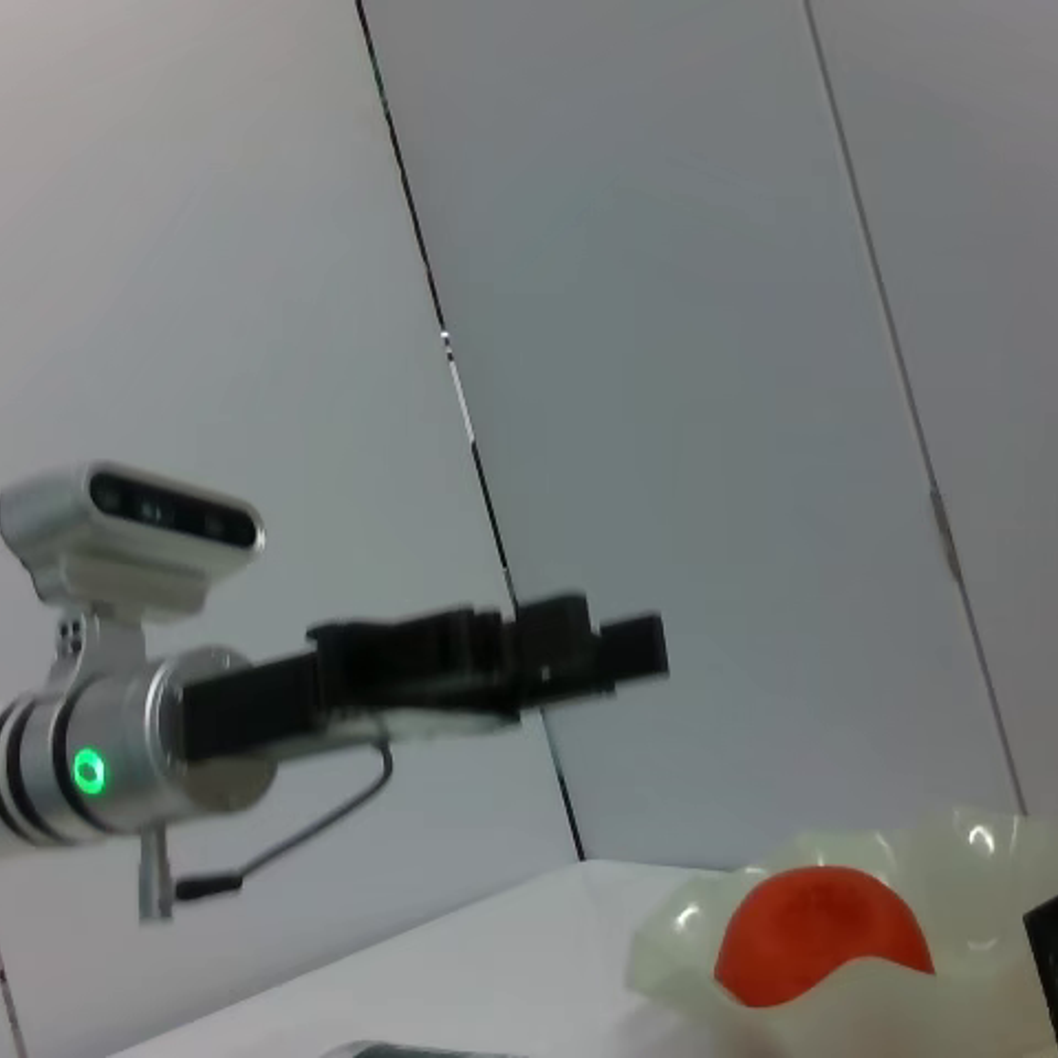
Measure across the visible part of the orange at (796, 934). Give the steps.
True size ≈ 7.8 cm
Edges: (719, 951), (911, 911)
Size in the image = √((911 − 719)² + (951 − 911)²) = 196 px
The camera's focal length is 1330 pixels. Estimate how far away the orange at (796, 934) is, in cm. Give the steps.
Distance from the camera = focal length × true size / size in the image = 1330 × 7.8 / 196 = 52.9 cm
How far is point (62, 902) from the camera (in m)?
0.84
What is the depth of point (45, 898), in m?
0.84
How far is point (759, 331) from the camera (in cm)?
74.6
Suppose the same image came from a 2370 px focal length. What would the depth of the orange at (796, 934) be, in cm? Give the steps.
Distance from the camera = focal length × true size / size in the image = 2370 × 7.8 / 196 = 94.3 cm
